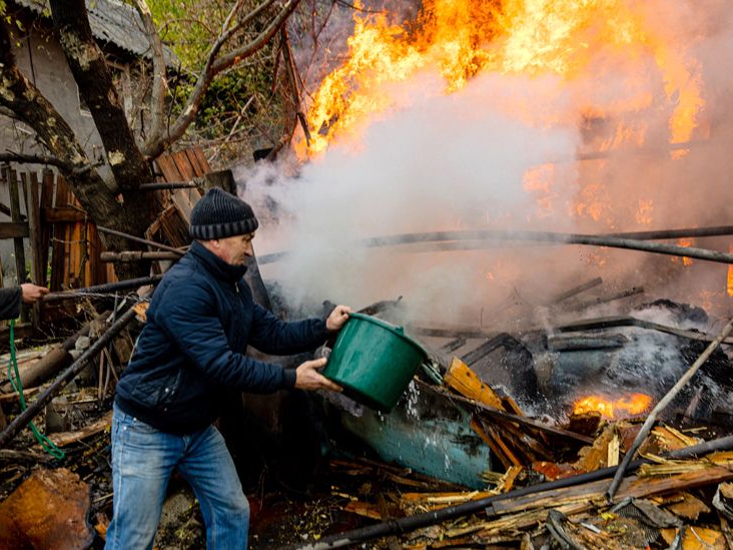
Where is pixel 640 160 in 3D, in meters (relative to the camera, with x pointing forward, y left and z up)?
(8.73, -4.46, 1.88)

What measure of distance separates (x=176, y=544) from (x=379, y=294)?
381 cm

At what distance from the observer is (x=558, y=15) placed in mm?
8158

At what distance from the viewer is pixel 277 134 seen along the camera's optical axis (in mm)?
11132

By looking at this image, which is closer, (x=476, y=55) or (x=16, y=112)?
(x=16, y=112)

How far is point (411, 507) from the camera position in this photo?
3.80 metres

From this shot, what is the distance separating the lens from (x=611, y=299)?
23.7 ft

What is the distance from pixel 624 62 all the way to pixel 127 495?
29.7ft

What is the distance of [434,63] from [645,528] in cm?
750

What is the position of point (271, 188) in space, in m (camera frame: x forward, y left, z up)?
(6.66, 1.27, 1.15)

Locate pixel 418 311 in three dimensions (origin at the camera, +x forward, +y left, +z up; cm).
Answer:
(679, -67, -48)

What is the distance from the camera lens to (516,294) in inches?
296

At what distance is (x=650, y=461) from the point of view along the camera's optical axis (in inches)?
140

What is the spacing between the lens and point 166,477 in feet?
8.70

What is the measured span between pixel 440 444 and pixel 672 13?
7.52 metres

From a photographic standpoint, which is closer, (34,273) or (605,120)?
(34,273)

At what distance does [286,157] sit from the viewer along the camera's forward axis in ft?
24.7

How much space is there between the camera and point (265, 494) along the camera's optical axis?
408 centimetres

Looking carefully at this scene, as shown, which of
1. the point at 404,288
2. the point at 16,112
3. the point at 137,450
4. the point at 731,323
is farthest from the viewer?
the point at 404,288

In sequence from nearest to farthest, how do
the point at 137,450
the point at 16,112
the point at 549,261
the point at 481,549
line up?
the point at 137,450 < the point at 481,549 < the point at 16,112 < the point at 549,261

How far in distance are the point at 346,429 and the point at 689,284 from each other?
662 cm

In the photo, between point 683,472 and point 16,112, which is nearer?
point 683,472

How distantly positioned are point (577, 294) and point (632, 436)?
3665 mm
